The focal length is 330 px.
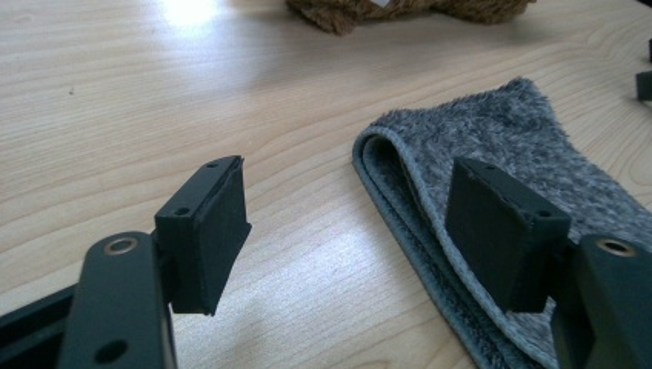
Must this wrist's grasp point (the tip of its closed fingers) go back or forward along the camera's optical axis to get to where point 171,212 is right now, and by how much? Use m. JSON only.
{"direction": "back", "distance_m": 0.035}

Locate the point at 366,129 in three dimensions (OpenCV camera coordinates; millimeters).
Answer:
(21, -29, 174)

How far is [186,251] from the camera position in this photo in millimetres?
73

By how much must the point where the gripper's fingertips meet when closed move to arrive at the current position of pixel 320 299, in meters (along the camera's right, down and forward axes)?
(-0.007, 0.054, 0.037)

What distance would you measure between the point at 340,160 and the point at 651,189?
202mm

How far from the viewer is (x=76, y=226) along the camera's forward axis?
0.15 metres

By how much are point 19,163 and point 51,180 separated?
21 millimetres

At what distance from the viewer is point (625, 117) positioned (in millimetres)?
259

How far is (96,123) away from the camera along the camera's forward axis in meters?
0.18

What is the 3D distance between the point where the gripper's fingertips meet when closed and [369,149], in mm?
79

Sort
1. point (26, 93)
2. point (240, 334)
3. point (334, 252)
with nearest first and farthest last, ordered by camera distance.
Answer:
1. point (240, 334)
2. point (334, 252)
3. point (26, 93)

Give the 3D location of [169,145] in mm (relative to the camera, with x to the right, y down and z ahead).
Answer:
(-86, -22, 183)

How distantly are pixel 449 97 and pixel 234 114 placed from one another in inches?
6.03

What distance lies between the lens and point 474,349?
13.6 cm

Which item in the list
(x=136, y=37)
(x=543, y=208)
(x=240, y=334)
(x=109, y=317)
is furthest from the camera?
(x=136, y=37)

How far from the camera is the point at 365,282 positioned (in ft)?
0.50

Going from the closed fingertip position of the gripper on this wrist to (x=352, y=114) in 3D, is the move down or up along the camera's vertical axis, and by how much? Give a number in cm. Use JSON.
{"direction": "up", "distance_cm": 4.1}

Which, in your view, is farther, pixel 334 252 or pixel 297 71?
pixel 297 71

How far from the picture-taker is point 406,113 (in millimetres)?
183

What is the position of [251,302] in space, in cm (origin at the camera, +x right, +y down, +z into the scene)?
(-3.1, 4.9, 14.0)

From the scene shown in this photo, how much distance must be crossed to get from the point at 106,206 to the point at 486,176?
162 millimetres

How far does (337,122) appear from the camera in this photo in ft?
0.70

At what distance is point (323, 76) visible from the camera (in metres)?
0.24

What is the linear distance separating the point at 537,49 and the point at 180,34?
311mm

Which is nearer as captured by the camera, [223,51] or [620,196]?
[620,196]

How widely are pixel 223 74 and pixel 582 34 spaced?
36.2 centimetres

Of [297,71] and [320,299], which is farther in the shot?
[297,71]
